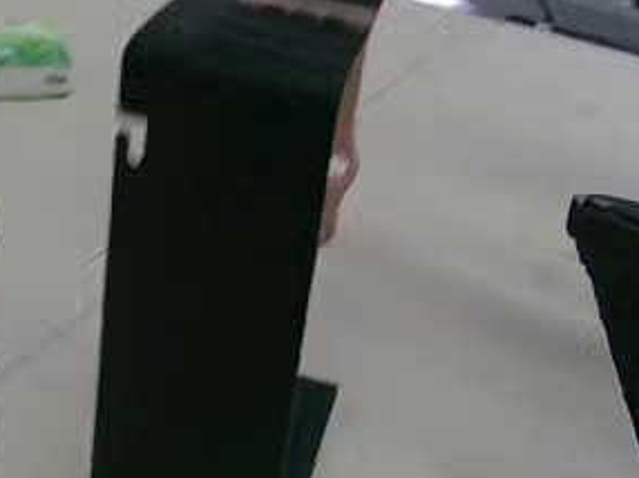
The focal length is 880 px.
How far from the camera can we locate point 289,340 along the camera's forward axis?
0.210m

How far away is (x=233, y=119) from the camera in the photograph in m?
0.188

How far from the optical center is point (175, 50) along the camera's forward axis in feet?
0.625

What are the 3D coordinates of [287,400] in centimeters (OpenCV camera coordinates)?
(-0.9, 3.9, 21.8)

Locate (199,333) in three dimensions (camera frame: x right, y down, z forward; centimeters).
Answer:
(-2.9, 2.2, 21.4)

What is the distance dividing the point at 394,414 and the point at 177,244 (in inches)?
7.09

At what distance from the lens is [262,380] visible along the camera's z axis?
21.7 cm

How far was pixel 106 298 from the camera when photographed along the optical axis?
8.47 inches

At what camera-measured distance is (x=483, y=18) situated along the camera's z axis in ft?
2.586

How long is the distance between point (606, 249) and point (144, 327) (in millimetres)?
140

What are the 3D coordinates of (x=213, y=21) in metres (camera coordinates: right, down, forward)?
(-0.025, -0.051, 0.202)

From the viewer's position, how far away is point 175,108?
0.622 ft

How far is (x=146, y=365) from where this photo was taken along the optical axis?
8.73 inches

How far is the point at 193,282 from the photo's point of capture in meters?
0.208

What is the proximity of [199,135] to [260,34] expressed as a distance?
2.9 cm
